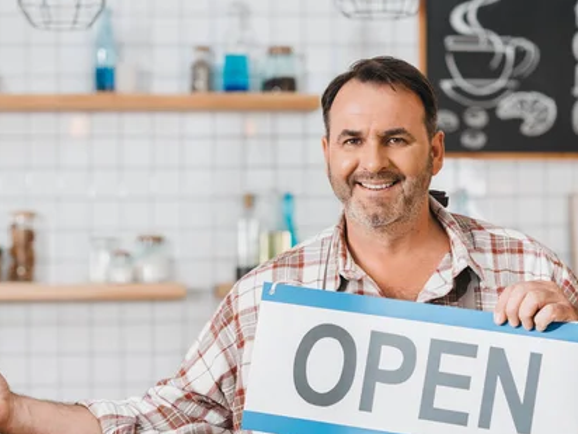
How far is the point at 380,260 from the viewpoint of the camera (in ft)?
6.64

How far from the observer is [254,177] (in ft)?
12.9

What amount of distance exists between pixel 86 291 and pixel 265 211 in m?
0.65

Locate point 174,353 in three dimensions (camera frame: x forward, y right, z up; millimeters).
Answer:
(3887, -380, -452)

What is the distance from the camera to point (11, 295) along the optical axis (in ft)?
12.0

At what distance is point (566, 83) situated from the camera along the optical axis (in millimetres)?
3969

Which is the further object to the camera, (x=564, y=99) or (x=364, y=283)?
(x=564, y=99)

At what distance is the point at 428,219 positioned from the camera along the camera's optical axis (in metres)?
2.06

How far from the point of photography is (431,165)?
6.54 ft

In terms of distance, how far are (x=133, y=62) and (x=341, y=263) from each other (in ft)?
6.68

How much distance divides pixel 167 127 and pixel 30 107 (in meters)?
0.45

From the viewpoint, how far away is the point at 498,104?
394cm

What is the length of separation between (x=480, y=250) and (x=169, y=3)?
7.20 ft

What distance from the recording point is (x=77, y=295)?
365 cm

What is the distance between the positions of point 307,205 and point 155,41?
75cm

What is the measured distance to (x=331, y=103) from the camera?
2.04 metres

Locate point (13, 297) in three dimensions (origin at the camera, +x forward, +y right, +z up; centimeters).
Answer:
(365, -86, -25)

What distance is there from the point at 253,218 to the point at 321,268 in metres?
1.85

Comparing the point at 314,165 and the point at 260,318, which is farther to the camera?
the point at 314,165

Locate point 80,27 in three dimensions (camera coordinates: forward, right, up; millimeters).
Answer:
(3693, -656, 596)

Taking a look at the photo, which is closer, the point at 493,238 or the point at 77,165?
the point at 493,238
